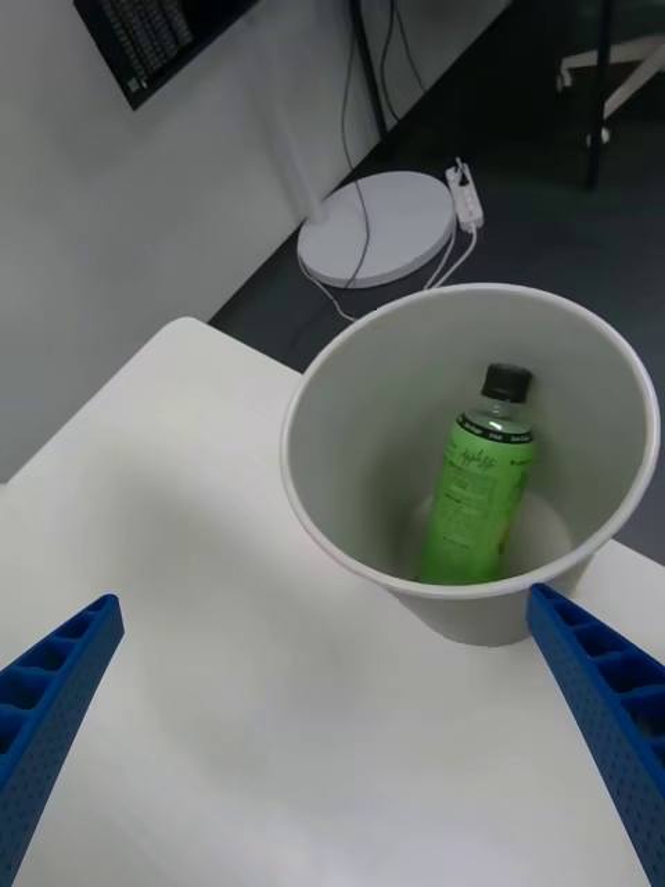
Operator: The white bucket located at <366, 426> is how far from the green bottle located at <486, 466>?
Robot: About 96 mm
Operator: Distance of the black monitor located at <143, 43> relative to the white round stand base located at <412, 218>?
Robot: About 997 mm
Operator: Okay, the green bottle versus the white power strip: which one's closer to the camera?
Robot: The green bottle
